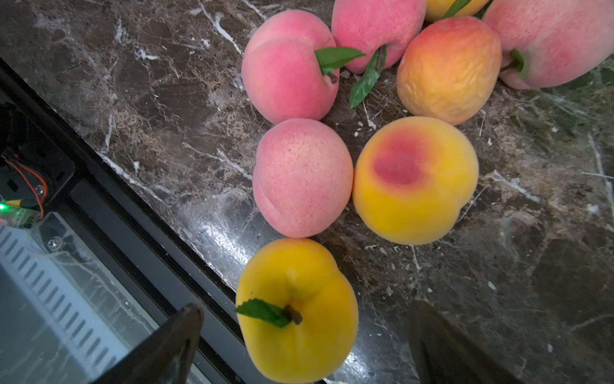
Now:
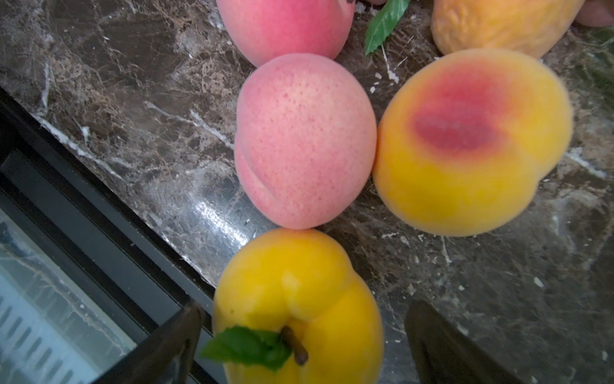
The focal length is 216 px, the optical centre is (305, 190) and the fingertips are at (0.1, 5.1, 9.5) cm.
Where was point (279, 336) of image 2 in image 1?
[284, 311]
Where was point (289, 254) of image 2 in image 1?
[291, 254]
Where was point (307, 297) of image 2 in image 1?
[303, 282]
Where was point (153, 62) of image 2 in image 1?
[190, 113]
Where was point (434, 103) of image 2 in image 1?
[385, 153]
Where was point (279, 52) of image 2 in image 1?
[285, 116]
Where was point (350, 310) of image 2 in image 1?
[333, 293]
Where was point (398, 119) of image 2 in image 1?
[365, 162]
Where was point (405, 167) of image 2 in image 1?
[369, 195]
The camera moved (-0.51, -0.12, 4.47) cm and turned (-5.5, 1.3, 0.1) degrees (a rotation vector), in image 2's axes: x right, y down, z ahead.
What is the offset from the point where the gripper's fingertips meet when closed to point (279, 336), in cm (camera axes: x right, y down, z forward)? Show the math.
In image 1: (284, 311)
Lens distortion: small
Without the rotation = (284, 311) rotated by (5.5, -1.3, -0.1) degrees = (280, 285)
Shift in y = 285 − 336 = -51 px
Pixels from centre = 285 − 190 = 95 px
Depth = (focal length × move down − pixels from centre × move ahead) / shift = (216 × (-0.12) − 95 × 4.47) / (-51) = (-25.92 − 424.65) / (-51) = -450.57 / (-51) = 8.8 cm
Right of the camera ≈ -1.1 cm
Down from the camera ≈ 5.6 cm
Offset = (right, down, depth) − fingertips = (-1.1, 5.6, 8.8) − (0.1, 5.1, 9.5) = (-1.2, 0.5, -0.7) cm
Would the fingertips close on that exact spot? yes
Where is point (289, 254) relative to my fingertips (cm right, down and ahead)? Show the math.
In image 1: (291, 254)
Lens distortion: small
Without the rotation = (291, 254) rotated by (5.5, -1.3, -0.1) degrees = (287, 232)
Shift in y = 232 − 254 = -22 px
Pixels from centre = 232 − 190 = 42 px
Depth = (focal length × move down − pixels from centre × move ahead) / shift = (216 × (-0.12) − 42 × 4.47) / (-22) = (-25.92 − 187.74) / (-22) = -213.66 / (-22) = 9.7 cm
Right of the camera ≈ -0.7 cm
Down from the camera ≈ 2.7 cm
Offset = (right, down, depth) − fingertips = (-0.7, 2.7, 9.7) − (0.1, 5.1, 9.5) = (-0.8, -2.4, 0.2) cm
Would the fingertips close on that exact spot? no
